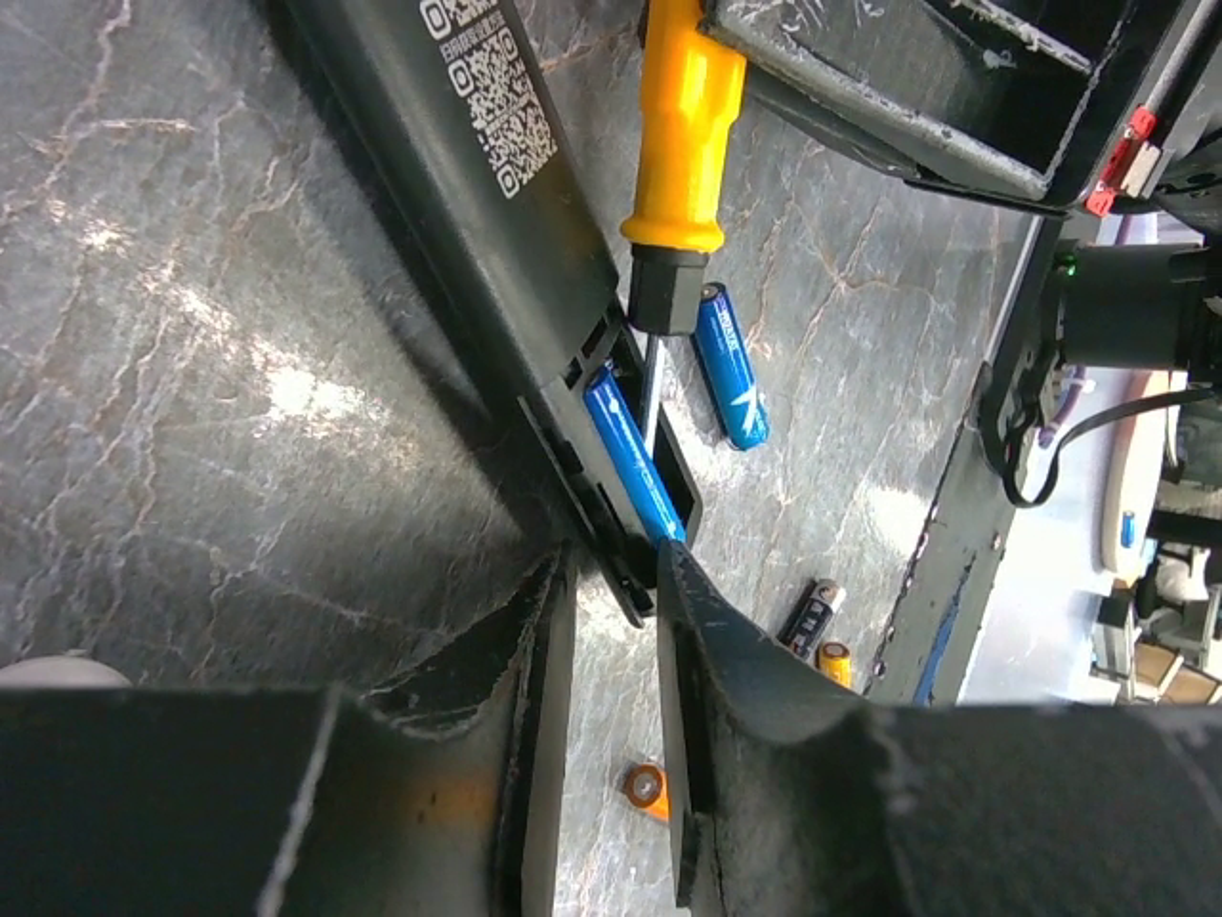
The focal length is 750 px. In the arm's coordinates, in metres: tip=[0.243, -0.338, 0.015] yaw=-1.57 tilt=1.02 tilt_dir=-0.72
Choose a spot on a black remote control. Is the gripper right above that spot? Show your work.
Black remote control: pixel (457, 182)
Where the gripper would land: (611, 558)
Offset right in the image ≈ -0.042 m
Offset up in the image ≈ 0.064 m
Image right, in the arm's axes = (cos(yaw), sin(yaw)) = (cos(-1.57), sin(-1.57)) = (0.001, -1.000)
Image up, in the arm's axes = (-sin(yaw), cos(yaw)) = (1.000, 0.001)
Move = offset right · image right + offset up · image up = -0.042 · (0.001, -1.000) + 0.064 · (1.000, 0.001) = (0.064, 0.042) m
Target = tip + move = (0.243, -0.338) + (0.064, 0.042) = (0.307, -0.296) m
Length of the move = √(0.064² + 0.042²) = 0.077 m
Lined up (within 0.02 m)? 0.077 ≥ 0.02, so no
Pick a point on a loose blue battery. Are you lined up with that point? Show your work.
Loose blue battery: pixel (730, 365)
Where the gripper would land: (611, 558)
Offset right in the image ≈ 0.043 m
Offset up in the image ≈ 0.036 m
Image right, in the arm's axes = (cos(yaw), sin(yaw)) = (cos(-1.57), sin(-1.57)) = (0.001, -1.000)
Image up, in the arm's axes = (-sin(yaw), cos(yaw)) = (1.000, 0.001)
Move = offset right · image right + offset up · image up = 0.043 · (0.001, -1.000) + 0.036 · (1.000, 0.001) = (0.036, -0.043) m
Target = tip + move = (0.243, -0.338) + (0.036, -0.043) = (0.279, -0.381) m
Length of the move = √(0.036² + (-0.043)²) = 0.056 m
Lined up (within 0.02 m)? 0.056 ≥ 0.02, so no
